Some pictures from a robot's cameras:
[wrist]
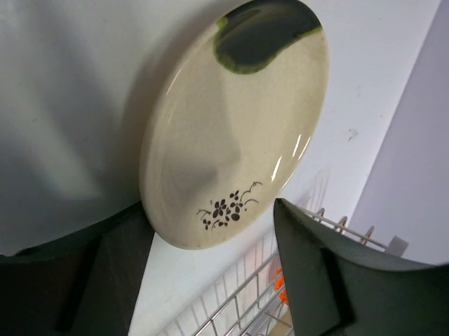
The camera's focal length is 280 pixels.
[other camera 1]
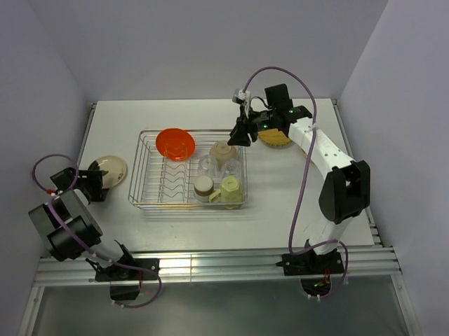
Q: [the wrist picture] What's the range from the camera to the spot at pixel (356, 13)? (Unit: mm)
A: 215
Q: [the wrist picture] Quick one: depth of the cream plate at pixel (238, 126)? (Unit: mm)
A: 163
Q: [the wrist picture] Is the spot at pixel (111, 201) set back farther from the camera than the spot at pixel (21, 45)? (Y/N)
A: Y
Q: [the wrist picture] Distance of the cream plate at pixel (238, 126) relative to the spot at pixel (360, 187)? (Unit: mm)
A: 506
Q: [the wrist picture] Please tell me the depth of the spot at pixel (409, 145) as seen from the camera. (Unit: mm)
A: 490
